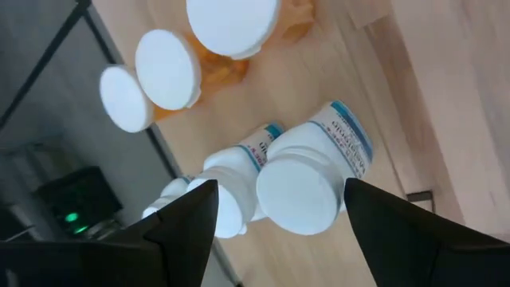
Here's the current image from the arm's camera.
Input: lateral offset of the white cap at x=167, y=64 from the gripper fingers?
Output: 6.1 centimeters left.
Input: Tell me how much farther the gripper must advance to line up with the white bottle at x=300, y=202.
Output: 0.7 centimeters.
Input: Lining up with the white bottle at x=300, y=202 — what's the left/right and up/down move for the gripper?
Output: 1.0 centimeters right, 1.1 centimeters down.
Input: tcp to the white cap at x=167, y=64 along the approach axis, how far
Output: 5.6 centimeters.
